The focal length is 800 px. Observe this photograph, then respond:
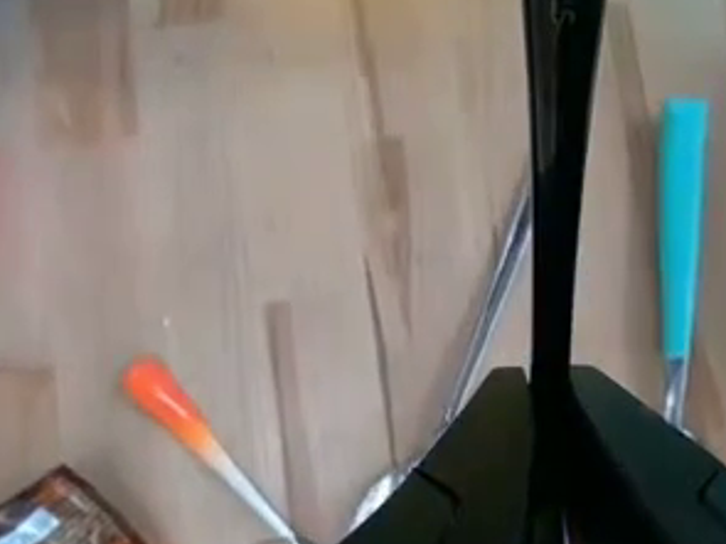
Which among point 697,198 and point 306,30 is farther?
point 306,30

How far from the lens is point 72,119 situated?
0.365 m

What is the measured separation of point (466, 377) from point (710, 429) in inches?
4.08

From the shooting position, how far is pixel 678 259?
1.035 feet

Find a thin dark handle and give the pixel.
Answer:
[557, 84]

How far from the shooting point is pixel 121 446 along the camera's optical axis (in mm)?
340

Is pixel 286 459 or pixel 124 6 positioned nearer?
pixel 286 459

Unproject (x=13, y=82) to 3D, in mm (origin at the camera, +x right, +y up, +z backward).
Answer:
(-148, 82, -370)

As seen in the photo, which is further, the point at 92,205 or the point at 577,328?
the point at 92,205

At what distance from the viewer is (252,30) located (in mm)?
363

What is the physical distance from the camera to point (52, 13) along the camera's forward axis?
374 mm

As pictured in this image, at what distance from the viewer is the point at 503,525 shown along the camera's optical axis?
64 mm

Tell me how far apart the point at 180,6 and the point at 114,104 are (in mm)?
52

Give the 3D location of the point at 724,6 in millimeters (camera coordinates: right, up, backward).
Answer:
(163, 121, -342)

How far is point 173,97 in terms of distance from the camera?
0.362 meters

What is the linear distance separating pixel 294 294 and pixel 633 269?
0.470 feet

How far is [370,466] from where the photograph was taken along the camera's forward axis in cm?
32.8

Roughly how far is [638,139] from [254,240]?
6.72 inches
